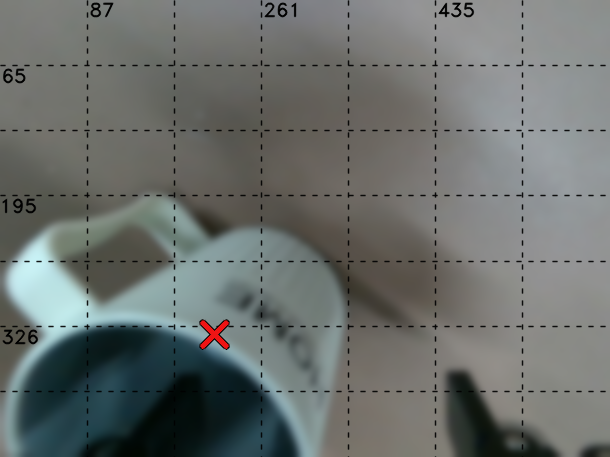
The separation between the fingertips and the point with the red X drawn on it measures 68 millimeters.
